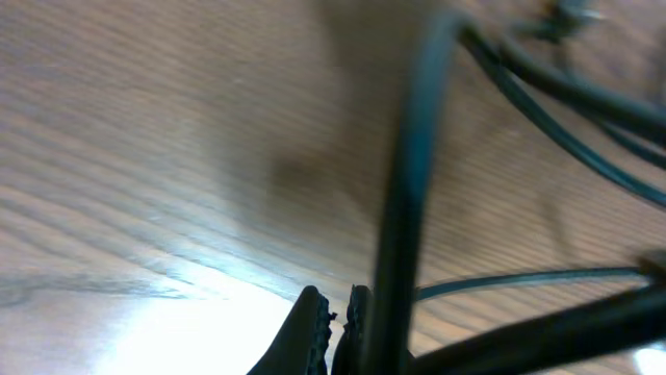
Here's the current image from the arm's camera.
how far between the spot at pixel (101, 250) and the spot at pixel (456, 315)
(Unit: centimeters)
~17.6 centimetres
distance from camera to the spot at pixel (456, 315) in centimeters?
~18.1 centimetres
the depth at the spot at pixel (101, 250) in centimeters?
~14.5 centimetres
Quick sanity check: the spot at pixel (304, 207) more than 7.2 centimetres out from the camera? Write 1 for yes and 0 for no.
1
